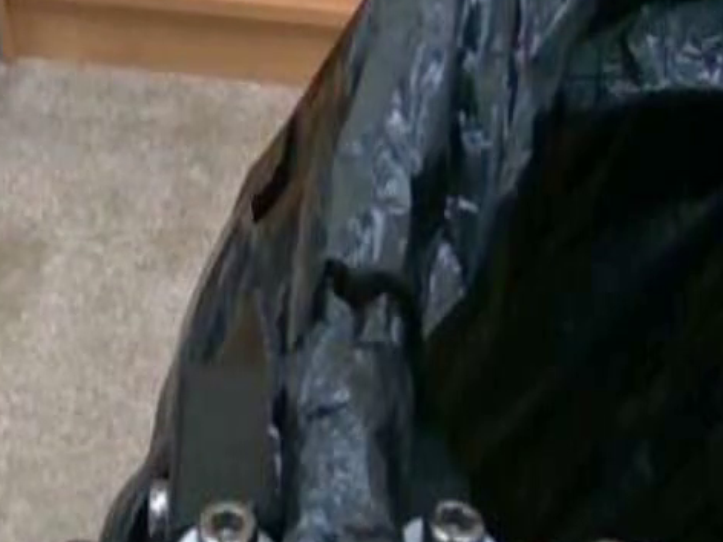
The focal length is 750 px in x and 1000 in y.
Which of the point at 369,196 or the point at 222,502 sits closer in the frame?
the point at 222,502

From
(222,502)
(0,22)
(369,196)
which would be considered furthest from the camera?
(0,22)

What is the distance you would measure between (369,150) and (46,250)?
0.512 metres

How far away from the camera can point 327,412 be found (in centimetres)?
10.6

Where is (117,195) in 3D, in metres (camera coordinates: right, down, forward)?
(-0.209, -0.050, 0.624)

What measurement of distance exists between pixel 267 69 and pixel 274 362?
0.647 m

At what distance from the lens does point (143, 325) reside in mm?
540

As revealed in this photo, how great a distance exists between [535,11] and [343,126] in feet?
0.140

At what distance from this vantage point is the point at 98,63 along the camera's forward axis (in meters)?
0.736

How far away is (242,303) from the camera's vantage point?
136 mm

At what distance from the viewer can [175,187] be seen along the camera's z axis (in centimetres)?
63.9

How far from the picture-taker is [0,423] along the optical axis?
47.1cm

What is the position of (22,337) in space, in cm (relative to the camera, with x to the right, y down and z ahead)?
(-24.8, 3.5, 51.8)

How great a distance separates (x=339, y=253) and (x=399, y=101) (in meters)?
0.025

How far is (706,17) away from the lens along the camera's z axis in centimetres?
19.3

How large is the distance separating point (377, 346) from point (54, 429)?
424 millimetres

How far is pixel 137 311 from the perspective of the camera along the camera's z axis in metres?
0.548

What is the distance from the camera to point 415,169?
0.127 meters

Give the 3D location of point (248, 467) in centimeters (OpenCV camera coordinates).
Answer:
(-1.6, 2.1, 10.4)

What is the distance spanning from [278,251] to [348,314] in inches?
1.05

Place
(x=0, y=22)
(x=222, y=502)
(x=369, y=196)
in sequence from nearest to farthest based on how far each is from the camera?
(x=222, y=502) < (x=369, y=196) < (x=0, y=22)
